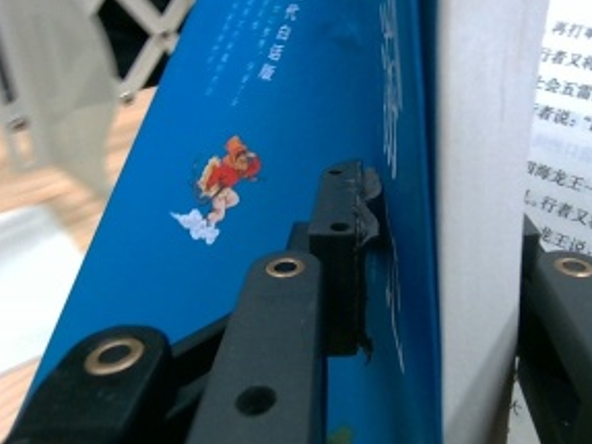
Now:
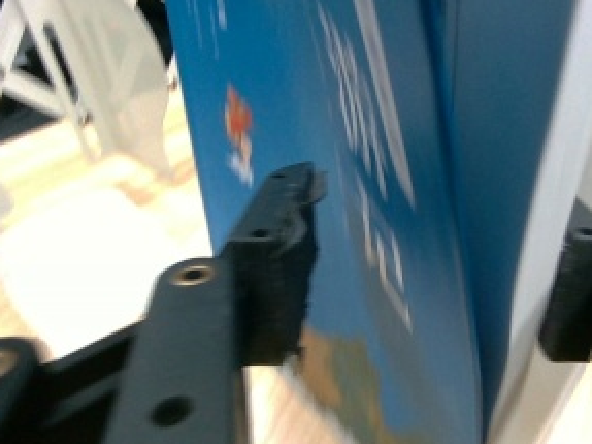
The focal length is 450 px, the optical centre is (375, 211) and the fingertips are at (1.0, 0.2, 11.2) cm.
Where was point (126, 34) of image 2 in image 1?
[80, 40]
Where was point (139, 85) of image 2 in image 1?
[87, 96]
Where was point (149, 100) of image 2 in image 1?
[96, 112]
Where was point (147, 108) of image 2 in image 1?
[92, 121]
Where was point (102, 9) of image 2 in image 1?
[55, 10]
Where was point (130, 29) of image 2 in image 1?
[85, 36]
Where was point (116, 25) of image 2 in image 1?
[70, 29]
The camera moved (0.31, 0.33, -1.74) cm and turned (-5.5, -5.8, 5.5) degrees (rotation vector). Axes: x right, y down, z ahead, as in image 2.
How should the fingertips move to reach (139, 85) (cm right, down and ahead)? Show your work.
Match in image 1: (87, 96)
Lens distortion: small
Without the rotation = (87, 96) rotated by (5.5, 5.8, -5.5) degrees = (130, 82)
Disparity in x = 130 - 139 = -9 px, too small to triangulate
Depth by eye ≈ 28.6 cm
Right of the camera ≈ -15.2 cm
Down from the camera ≈ -8.0 cm
Offset = (right, down, depth) - fingertips = (-15.2, -8.0, 28.6) - (1.0, 0.2, 11.2) = (-16.2, -8.2, 17.4) cm
Would closing now pinch that exact spot? no
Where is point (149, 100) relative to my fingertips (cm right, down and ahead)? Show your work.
Match in image 1: (96, 112)
Lens distortion: small
Without the rotation = (96, 112) rotated by (5.5, 5.8, -5.5) degrees = (140, 97)
Disparity in x = 140 - 149 = -9 px, too small to triangulate
Depth by eye ≈ 28.9 cm
Right of the camera ≈ -14.7 cm
Down from the camera ≈ -7.2 cm
Offset = (right, down, depth) - fingertips = (-14.7, -7.2, 28.9) - (1.0, 0.2, 11.2) = (-15.7, -7.4, 17.7) cm
Would closing now pinch that exact spot? no
